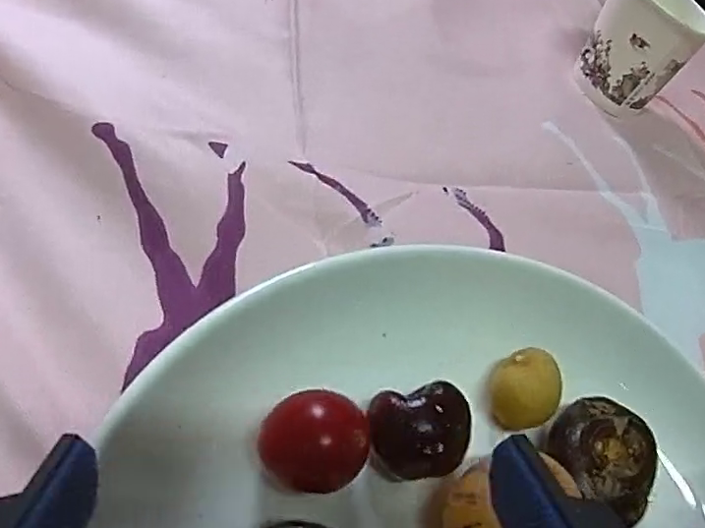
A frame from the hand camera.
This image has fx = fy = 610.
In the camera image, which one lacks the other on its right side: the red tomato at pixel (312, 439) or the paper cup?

The paper cup

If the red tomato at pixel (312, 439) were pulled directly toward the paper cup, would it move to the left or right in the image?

Right

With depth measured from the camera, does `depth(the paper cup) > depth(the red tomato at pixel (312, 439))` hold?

Yes

